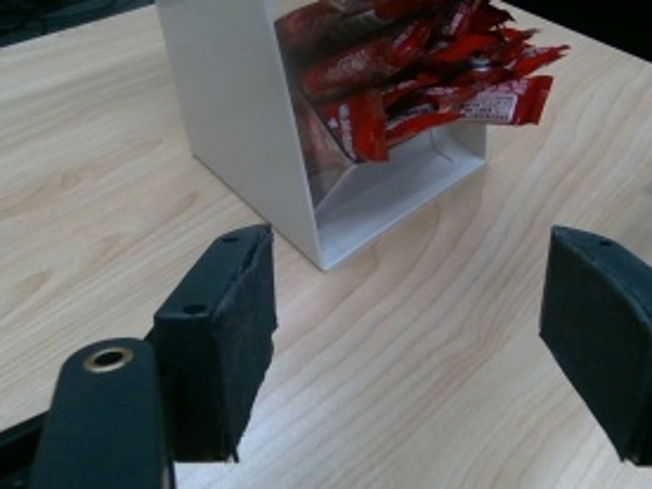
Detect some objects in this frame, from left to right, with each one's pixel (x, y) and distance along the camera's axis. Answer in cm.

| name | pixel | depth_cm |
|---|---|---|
| red snack packet | [298, 31] | 18.8 |
| red snack packet | [357, 124] | 19.4 |
| red snack packet | [374, 62] | 17.7 |
| red snack packet | [400, 128] | 19.4 |
| red snack packet | [450, 53] | 20.3 |
| red snack packet | [487, 17] | 22.6 |
| red snack packet | [518, 100] | 20.8 |
| red snack packet | [530, 60] | 22.7 |

